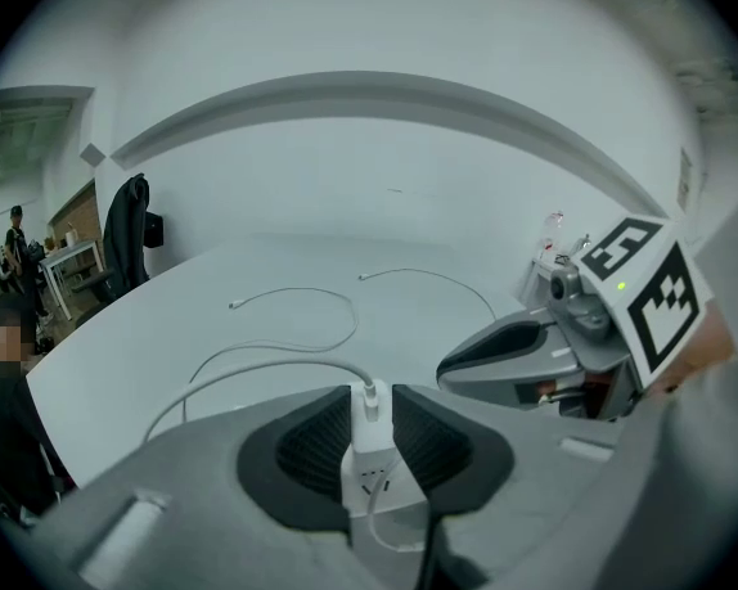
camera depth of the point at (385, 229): 98.6 cm.
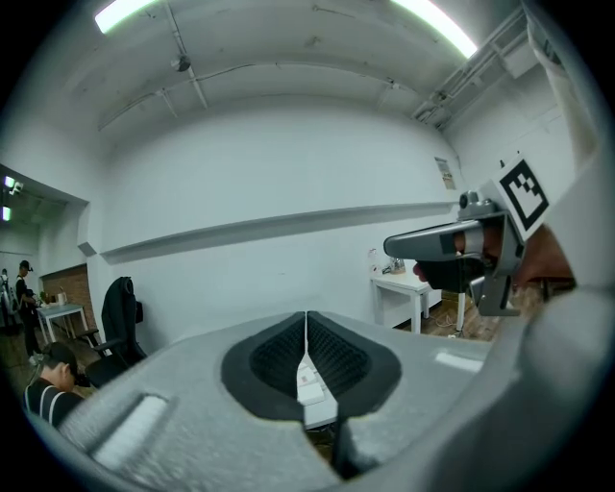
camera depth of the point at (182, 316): 113.5 cm.
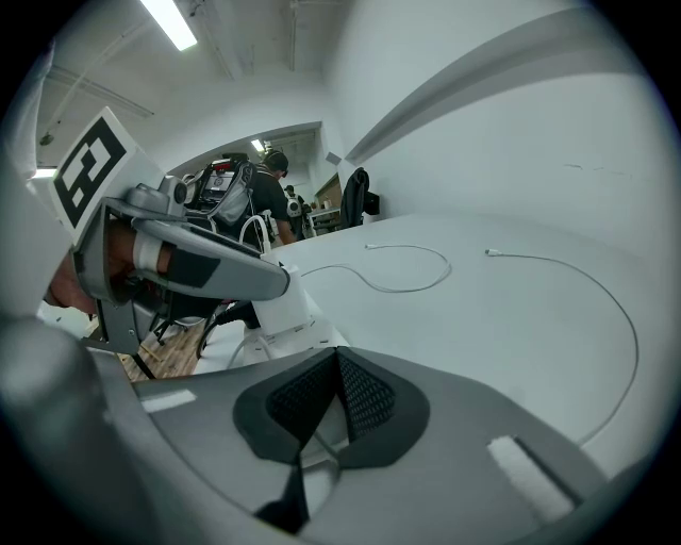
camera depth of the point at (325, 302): 23.7 cm.
